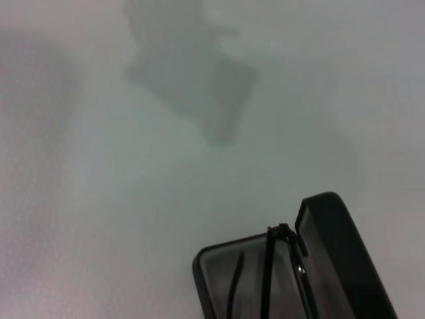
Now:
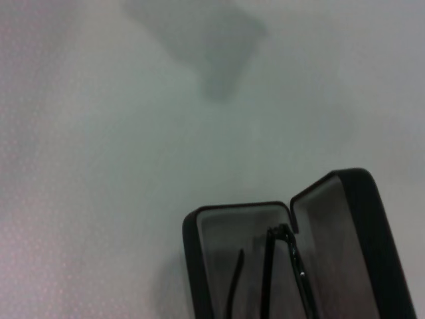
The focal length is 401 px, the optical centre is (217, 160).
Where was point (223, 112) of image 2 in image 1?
[225, 151]
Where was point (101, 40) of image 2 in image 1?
[106, 104]
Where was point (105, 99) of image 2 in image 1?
[115, 156]
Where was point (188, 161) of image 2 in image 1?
[198, 201]
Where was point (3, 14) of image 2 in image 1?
[17, 95]
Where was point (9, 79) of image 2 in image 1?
[29, 152]
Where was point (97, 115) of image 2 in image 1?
[110, 171]
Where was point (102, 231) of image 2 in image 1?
[126, 278]
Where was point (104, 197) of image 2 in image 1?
[125, 245]
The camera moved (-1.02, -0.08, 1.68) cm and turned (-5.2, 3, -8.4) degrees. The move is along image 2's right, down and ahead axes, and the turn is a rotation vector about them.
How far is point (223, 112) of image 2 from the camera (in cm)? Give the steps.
Same point in image 1: (225, 151)
Lens distortion: small
With the camera's turn undone = (225, 151) rotated by (5.2, -3, 8.4) degrees = (208, 114)
Disparity in x = 208 - 223 = -15 px
Pixels from centre = 208 - 217 = -9 px
Depth = (focal length * move right - pixels from centre * move ahead) / disparity = (401 * (-1.02) - (-9) * 1.68) / (-15) = (-409.02 - (-15.12)) / (-15) = -393.9 / (-15) = 26.3 cm
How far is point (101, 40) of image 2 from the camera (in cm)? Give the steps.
Same point in image 1: (106, 104)
Lens distortion: small
With the camera's turn undone = (106, 104) rotated by (5.2, -3, 8.4) degrees = (93, 47)
Disparity in x = 93 - 101 = -8 px, too small to triangulate
Depth ~ 24.4 cm
